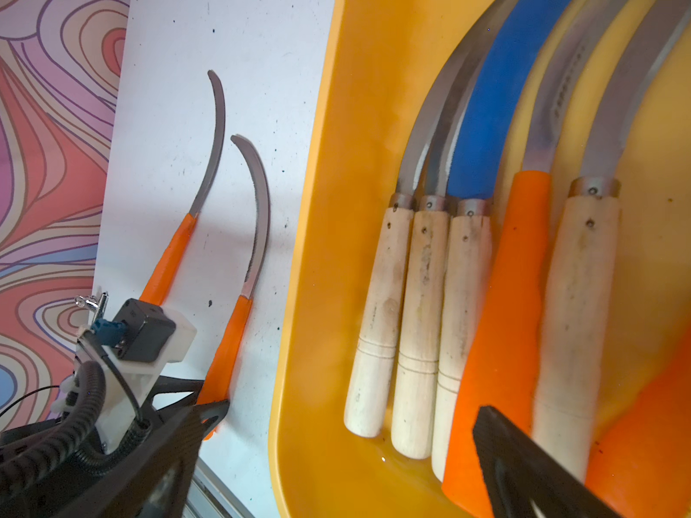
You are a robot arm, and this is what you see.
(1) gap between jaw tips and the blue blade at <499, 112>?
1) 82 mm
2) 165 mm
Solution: 2
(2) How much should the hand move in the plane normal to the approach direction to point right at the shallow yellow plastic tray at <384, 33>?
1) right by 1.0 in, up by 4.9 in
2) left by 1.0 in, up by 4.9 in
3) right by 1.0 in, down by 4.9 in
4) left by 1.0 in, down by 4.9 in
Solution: 1
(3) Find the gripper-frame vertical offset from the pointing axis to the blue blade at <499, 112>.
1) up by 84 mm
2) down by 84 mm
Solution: 1
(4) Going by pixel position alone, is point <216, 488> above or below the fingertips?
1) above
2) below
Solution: 2
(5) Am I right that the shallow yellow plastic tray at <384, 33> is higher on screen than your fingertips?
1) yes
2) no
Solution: 1
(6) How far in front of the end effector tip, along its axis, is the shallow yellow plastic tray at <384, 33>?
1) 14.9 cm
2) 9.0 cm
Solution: 1
